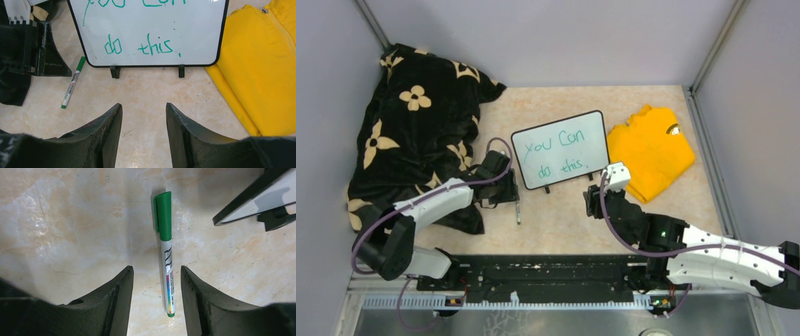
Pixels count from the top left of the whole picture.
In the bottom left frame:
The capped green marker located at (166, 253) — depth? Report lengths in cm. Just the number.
15.7
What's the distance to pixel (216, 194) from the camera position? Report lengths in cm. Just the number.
14.9
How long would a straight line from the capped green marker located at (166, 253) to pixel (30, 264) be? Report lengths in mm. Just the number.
119
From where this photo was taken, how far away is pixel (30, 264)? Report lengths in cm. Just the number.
14.8
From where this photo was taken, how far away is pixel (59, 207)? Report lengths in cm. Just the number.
13.2
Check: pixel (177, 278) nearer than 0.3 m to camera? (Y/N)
Y
